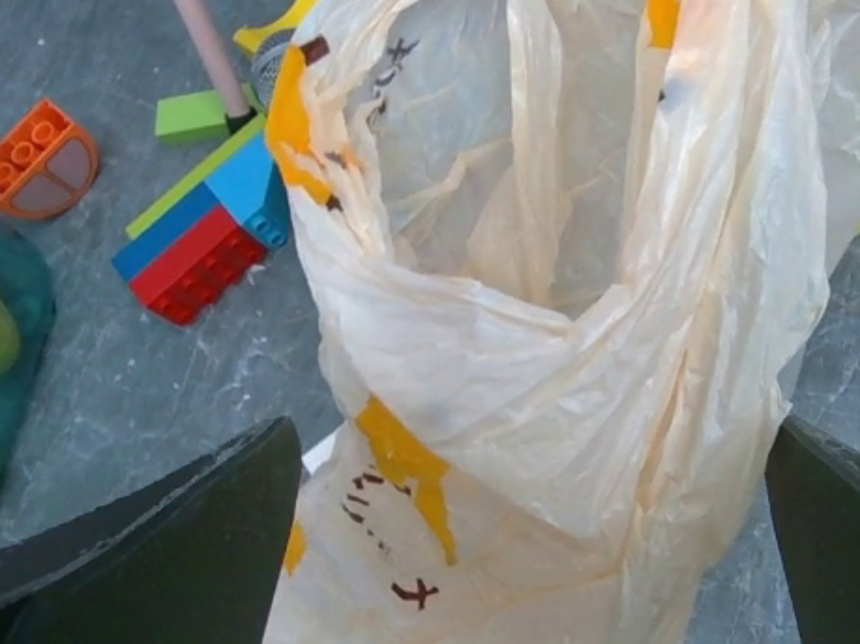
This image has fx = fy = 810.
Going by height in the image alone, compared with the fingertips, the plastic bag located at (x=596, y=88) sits higher.
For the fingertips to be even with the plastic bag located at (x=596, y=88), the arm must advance 3.2 inches.
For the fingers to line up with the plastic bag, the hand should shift 0.6 inches right.
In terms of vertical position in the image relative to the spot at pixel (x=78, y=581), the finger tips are further up.
